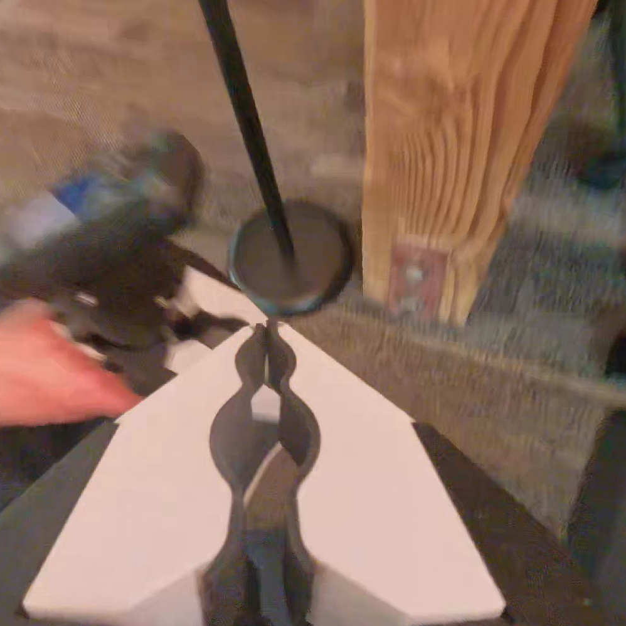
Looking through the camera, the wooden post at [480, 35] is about 46.6 centimetres away.
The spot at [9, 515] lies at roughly 6.8 centimetres from the camera.
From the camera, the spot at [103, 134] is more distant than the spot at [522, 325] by 29.2 centimetres.
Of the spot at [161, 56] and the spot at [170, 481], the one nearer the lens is the spot at [170, 481].
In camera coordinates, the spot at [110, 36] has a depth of 131.3 centimetres.
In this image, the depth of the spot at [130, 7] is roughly 134.9 centimetres.
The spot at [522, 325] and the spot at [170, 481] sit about 89.0 centimetres from each other.
